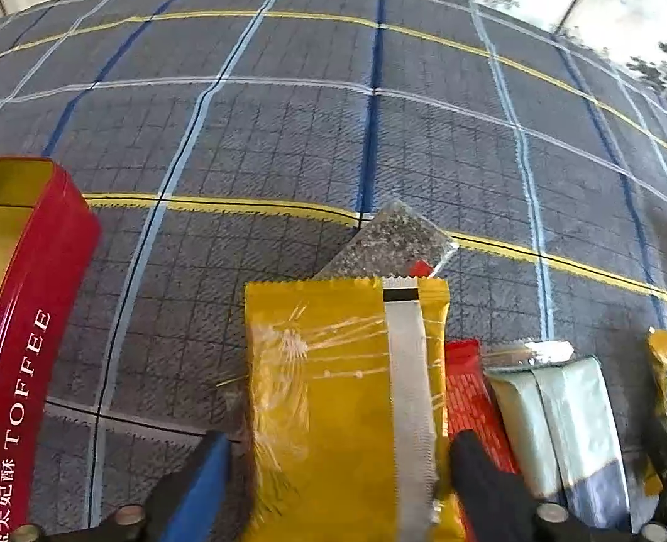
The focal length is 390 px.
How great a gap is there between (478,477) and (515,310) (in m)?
0.12

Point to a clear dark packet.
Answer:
(394, 241)

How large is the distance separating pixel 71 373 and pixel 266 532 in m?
0.12

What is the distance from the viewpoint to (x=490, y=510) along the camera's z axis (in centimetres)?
7.1

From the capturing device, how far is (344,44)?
0.873 feet

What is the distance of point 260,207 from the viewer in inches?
7.36

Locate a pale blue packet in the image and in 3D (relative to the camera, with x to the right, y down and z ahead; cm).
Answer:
(562,419), at (8.7, 5.3, 12.0)

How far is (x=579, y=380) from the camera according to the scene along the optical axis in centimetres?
12.8

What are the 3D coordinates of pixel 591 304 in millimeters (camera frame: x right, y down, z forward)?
(149, 14, 188)

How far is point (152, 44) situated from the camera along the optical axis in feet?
0.83

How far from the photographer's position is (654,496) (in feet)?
0.45

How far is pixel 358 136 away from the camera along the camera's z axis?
0.713 feet

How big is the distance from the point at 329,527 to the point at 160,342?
0.10 m

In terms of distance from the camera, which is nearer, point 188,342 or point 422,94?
point 188,342

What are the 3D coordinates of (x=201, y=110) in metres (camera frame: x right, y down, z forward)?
(-0.081, -0.102, 0.217)

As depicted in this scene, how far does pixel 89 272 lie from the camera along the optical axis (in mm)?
163

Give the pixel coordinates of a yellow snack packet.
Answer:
[343,424]

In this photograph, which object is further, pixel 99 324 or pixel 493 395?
pixel 99 324

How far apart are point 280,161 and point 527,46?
1.065 feet

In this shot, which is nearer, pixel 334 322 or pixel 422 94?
pixel 334 322
